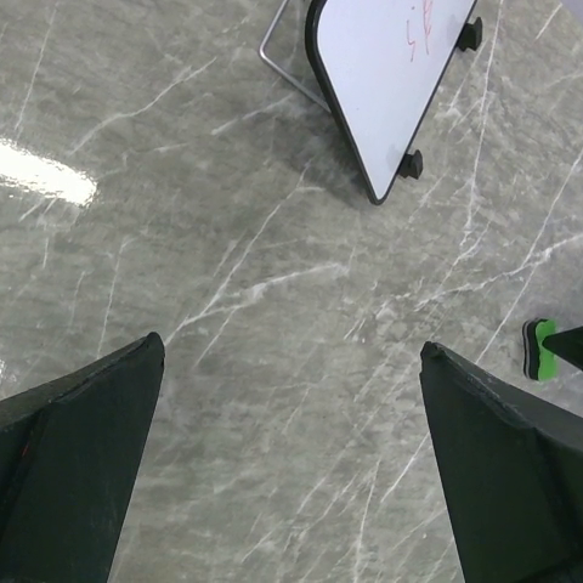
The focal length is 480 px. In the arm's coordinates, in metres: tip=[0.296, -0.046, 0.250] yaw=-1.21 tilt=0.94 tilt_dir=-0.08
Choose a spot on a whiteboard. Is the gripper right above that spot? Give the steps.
Whiteboard: at (379, 54)
Where the gripper would land: (142, 299)
Gap right in the image: about 0.132 m
Gap up in the image: about 0.167 m
Image right, in the arm's axes = (cos(yaw), sin(yaw)) = (cos(-1.21), sin(-1.21)) = (0.353, -0.936)
Image up, in the arm's axes = (-sin(yaw), cos(yaw)) = (0.936, 0.353)
Move = gap right * image right + gap up * image up = 0.132 * (0.353, -0.936) + 0.167 * (0.936, 0.353) = (0.203, -0.065) m
Target = tip + move = (0.296, -0.046) + (0.203, -0.065) = (0.499, -0.111) m
Length of the move = sqrt(0.203^2 + (-0.065)^2) = 0.213 m
Lined up (within 0.02 m)? 0.213 >= 0.02, so no
